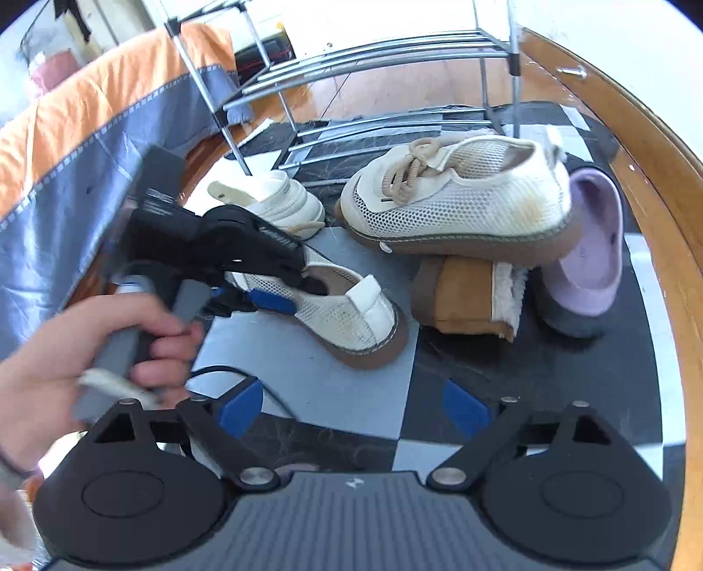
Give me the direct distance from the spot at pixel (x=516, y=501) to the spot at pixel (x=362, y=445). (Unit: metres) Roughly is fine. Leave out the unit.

0.26

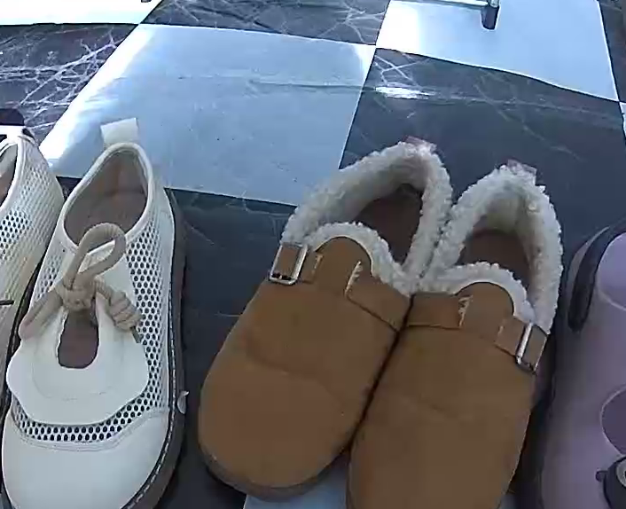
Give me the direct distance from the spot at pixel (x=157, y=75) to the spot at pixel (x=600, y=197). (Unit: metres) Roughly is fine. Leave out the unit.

0.44

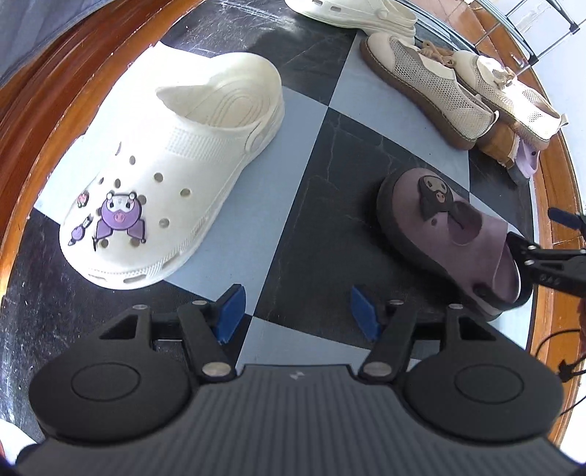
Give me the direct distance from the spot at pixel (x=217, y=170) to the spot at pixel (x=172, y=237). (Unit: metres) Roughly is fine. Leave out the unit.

0.06

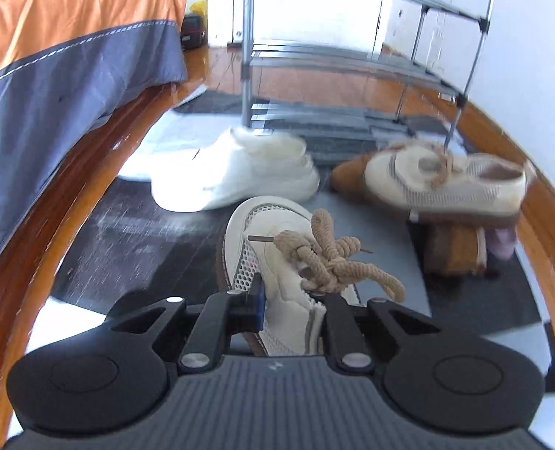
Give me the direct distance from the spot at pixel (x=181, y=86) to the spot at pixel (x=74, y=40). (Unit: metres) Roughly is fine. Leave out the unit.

0.57

